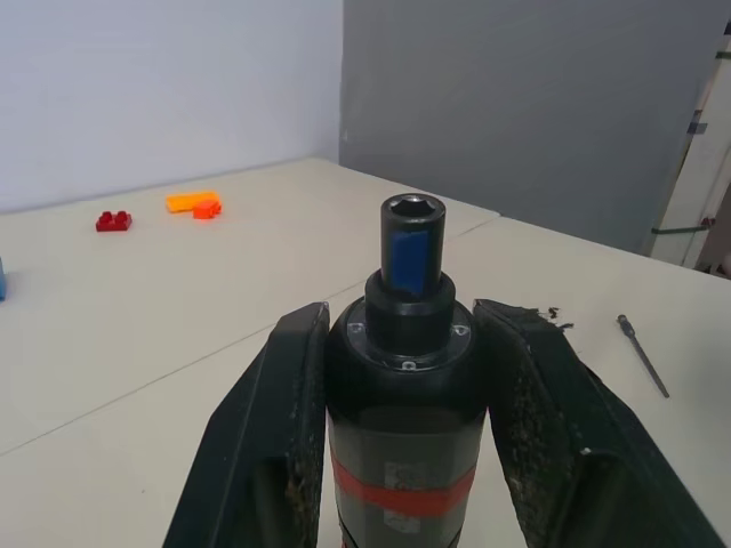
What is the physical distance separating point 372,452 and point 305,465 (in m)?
0.02

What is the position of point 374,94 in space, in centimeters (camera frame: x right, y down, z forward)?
(1.7, -32.6, 79.8)

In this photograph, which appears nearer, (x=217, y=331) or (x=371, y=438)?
(x=371, y=438)

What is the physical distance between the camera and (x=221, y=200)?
60.9cm

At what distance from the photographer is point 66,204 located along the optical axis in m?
0.57

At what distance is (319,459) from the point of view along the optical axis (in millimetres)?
75

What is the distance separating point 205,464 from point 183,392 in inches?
9.73

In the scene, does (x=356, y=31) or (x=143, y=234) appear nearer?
(x=143, y=234)

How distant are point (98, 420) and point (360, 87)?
28.05 inches

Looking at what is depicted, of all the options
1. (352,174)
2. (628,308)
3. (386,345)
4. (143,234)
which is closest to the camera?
(386,345)

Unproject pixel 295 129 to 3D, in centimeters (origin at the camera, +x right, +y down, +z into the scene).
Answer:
(-12.2, -26.3, 80.0)

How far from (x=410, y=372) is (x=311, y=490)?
2.4cm

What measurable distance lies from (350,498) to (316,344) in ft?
0.12

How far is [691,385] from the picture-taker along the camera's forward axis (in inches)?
12.16

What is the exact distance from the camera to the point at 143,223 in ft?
1.74

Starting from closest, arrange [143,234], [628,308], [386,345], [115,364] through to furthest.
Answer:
[386,345]
[115,364]
[628,308]
[143,234]

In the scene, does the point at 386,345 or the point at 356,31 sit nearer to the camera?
the point at 386,345

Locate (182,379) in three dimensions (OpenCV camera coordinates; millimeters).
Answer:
(-119, 67, 295)

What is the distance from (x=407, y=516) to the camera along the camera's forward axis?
88 millimetres

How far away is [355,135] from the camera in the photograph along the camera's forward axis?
0.85 metres

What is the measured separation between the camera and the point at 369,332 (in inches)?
3.27

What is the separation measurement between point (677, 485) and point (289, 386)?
5.4 centimetres

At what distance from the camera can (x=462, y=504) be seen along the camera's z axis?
9.7 centimetres
